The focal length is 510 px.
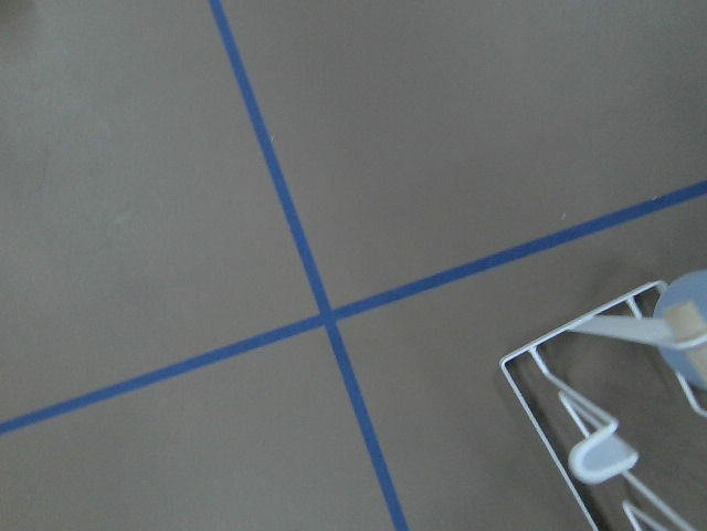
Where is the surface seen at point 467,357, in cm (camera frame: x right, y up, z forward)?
(8.8, -7.0, 39.6)

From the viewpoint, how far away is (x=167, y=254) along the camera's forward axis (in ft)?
1.446

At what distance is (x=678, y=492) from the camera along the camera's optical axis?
36.7 cm

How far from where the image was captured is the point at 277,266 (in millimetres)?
425

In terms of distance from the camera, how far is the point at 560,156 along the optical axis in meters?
0.396

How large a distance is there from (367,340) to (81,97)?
33.8 centimetres

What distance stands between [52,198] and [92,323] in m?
0.120

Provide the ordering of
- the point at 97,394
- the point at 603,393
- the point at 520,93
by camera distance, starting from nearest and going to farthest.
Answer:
the point at 603,393, the point at 520,93, the point at 97,394

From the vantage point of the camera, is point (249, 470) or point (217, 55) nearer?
point (249, 470)

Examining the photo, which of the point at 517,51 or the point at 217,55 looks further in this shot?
the point at 217,55

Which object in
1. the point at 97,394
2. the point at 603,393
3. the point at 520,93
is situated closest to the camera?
the point at 603,393

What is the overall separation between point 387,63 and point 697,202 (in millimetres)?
261

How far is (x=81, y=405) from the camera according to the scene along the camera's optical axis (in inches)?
17.43

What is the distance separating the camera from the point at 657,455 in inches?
14.57

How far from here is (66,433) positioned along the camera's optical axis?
0.443 meters

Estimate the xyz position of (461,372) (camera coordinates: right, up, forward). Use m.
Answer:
(0.083, -0.081, 0.397)

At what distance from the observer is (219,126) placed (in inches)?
17.37

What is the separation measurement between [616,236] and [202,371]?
0.345 meters

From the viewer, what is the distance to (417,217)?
16.14 inches

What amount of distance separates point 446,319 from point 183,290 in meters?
0.221

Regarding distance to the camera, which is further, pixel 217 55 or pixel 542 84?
pixel 217 55

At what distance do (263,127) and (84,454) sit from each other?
319mm

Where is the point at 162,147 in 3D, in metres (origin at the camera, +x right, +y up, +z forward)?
(-0.166, 0.105, 0.448)
